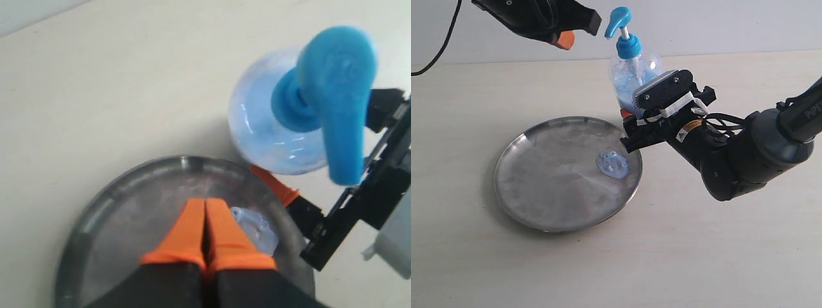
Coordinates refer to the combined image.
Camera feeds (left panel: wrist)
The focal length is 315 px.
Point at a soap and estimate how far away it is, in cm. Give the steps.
Location: (257, 228)
Endpoints: (241, 208), (274, 250)
Span in the image = √((274 - 241)² + (250 - 208)²) = 53 px
True span ≈ 5.7 cm
Distance = focal length · true span / span in the image = 315 · 5.7 / 53 = 33.9 cm
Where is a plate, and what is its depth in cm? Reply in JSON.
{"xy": [128, 219], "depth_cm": 35.4}
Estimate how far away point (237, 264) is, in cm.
7.5
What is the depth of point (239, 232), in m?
0.09
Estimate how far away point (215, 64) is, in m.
0.43
